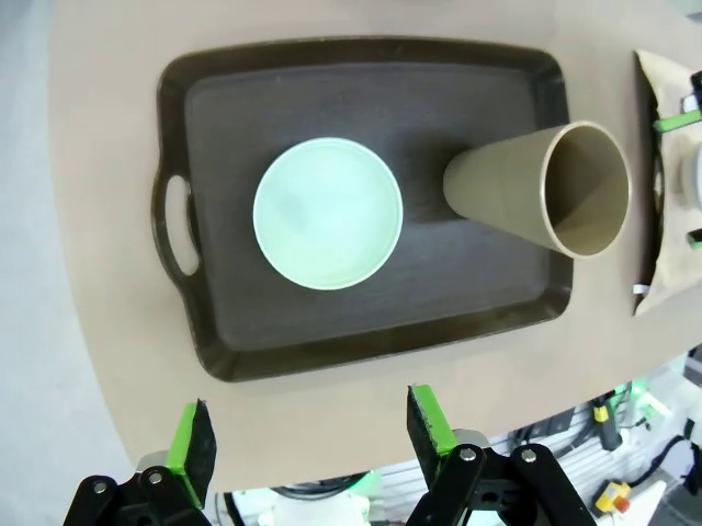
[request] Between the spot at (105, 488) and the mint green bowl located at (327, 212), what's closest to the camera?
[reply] Going with the spot at (105, 488).
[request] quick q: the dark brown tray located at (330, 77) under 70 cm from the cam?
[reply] Yes
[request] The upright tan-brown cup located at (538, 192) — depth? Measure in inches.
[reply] The upright tan-brown cup located at (538, 192) sits about 8.1 in away.
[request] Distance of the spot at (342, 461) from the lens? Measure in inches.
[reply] Roughly 16.4 in from the viewpoint.
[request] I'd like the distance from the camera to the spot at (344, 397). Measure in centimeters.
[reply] 39.8 cm or so.
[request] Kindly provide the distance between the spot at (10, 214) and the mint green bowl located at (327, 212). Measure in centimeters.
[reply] I get 133.9 cm.
